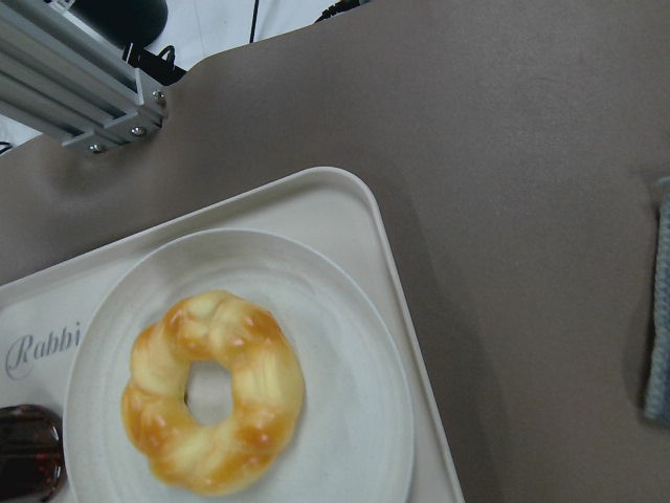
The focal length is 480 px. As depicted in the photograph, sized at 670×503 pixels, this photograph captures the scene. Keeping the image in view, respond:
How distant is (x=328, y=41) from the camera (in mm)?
298

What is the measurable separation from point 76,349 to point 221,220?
0.377ft

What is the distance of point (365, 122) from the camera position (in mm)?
282

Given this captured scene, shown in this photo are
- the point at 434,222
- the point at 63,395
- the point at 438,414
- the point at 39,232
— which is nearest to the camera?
the point at 438,414

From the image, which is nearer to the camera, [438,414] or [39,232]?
[438,414]

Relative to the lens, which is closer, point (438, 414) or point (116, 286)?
point (438, 414)

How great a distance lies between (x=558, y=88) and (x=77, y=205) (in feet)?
1.027

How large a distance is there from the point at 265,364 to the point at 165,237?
116 mm

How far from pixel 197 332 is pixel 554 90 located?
0.745 feet

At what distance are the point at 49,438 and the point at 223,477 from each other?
0.435ft

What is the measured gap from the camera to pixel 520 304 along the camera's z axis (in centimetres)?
24.0

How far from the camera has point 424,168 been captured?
0.266 meters

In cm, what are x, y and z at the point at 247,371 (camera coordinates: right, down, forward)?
(-4.5, 6.2, 24.7)

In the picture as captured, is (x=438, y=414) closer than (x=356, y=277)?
Yes

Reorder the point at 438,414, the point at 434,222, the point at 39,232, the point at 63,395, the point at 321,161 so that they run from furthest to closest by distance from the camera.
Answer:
the point at 39,232, the point at 63,395, the point at 321,161, the point at 434,222, the point at 438,414

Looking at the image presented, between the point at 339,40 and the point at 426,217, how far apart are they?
0.410ft

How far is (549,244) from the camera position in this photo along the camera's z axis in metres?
0.240

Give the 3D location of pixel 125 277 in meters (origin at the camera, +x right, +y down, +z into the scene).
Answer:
(-0.128, 0.016, 0.293)

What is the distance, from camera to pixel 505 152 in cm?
25.4

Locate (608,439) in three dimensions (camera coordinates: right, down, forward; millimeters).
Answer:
(123, 86, 219)

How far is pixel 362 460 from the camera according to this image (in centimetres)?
24.4

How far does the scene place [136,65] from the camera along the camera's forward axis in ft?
1.273

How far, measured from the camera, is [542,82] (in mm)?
254
